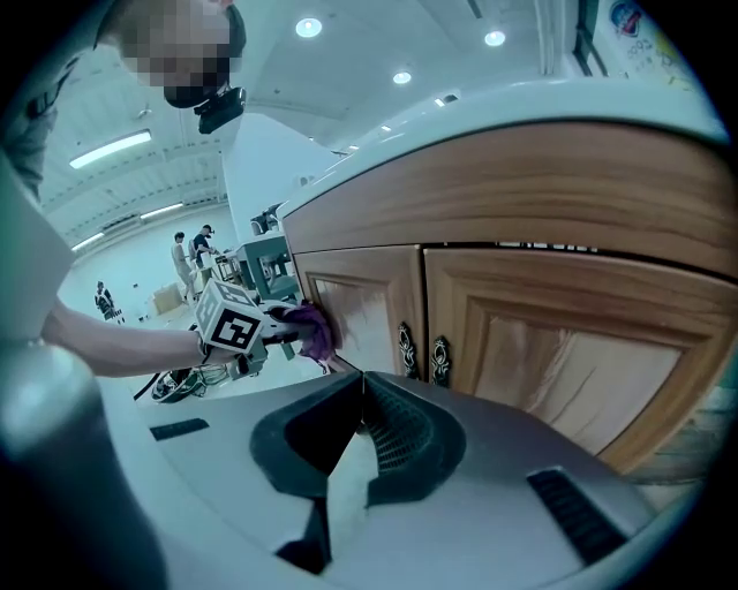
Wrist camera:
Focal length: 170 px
Is the gap between the camera and point (392, 413) smaller than 6.9in? yes
what is distance of point (512, 358) to the camera 4.4in
From the camera, how far is point (398, 315)? 7.2in
